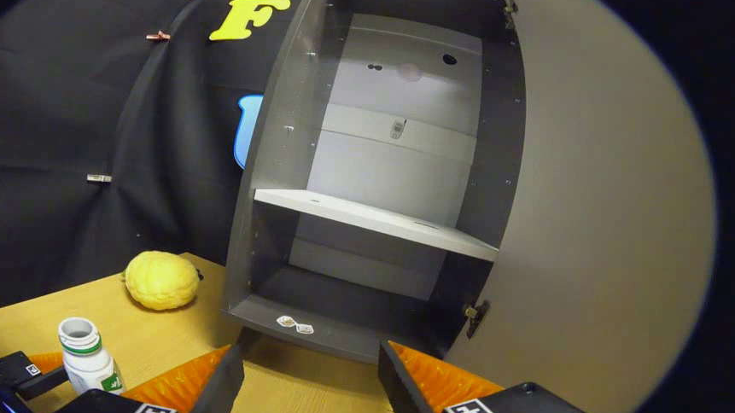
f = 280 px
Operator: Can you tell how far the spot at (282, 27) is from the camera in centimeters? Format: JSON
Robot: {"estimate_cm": 71.2}
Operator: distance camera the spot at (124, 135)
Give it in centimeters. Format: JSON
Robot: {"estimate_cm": 61.2}
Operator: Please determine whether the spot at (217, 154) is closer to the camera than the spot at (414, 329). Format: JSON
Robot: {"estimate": false}
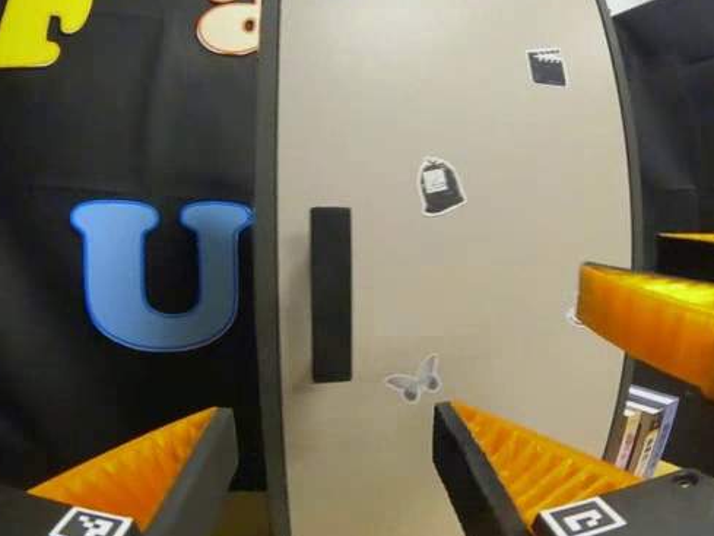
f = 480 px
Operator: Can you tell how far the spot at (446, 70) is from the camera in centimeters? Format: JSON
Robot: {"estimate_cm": 37.3}
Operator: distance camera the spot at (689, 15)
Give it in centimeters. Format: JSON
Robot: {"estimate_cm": 94.2}
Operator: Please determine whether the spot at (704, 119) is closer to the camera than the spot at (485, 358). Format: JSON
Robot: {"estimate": false}
